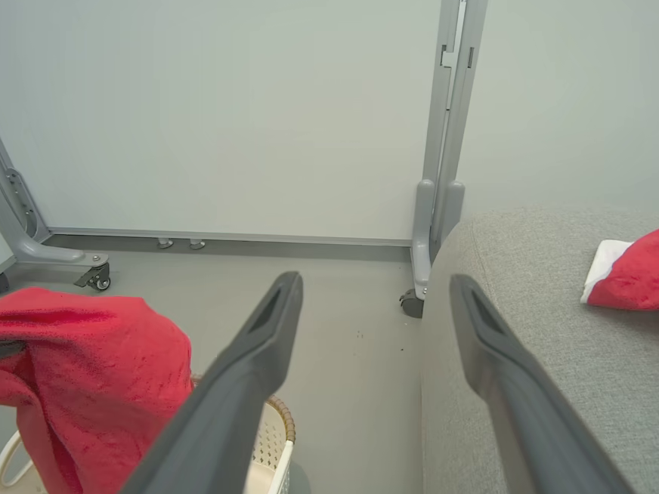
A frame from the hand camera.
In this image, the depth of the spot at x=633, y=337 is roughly 25.4 cm.
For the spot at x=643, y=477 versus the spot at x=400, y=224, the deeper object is the spot at x=400, y=224.
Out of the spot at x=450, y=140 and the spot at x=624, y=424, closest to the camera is the spot at x=624, y=424.
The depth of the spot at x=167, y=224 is 95.4 cm.
